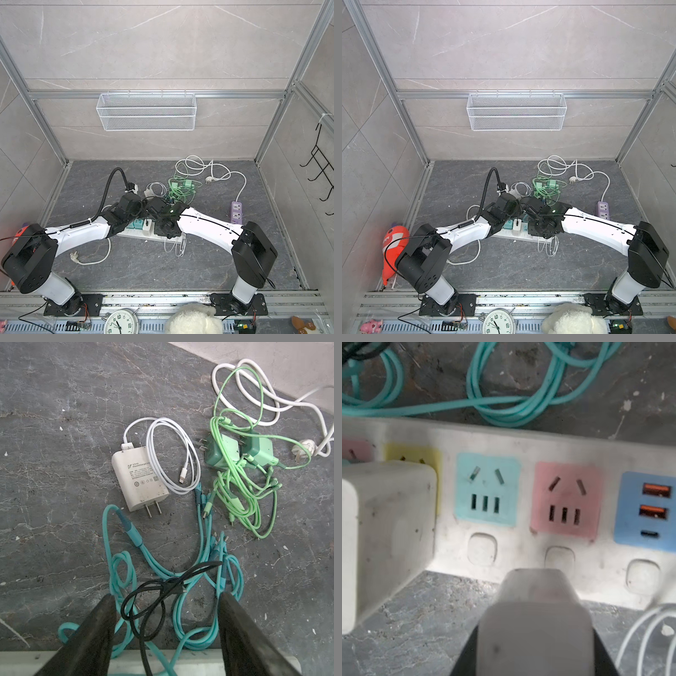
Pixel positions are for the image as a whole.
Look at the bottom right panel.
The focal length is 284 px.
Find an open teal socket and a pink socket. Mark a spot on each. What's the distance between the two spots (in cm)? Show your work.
Open teal socket: pixel (486, 488), depth ≈ 14.8 cm
Pink socket: pixel (566, 500), depth ≈ 14.2 cm
Difference across the image ≈ 4.2 cm
Depth difference = 14.8 - 14.2 = 0.6 cm
Total distance = sqrt(difference across the image^2 + depth difference^2) = sqrt(4.2^2 + 0.6^2) = 4.2 cm
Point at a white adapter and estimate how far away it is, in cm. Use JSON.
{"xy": [359, 539], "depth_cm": 9.9}
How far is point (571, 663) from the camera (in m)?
0.07
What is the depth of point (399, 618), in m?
0.20
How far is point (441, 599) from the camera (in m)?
0.20
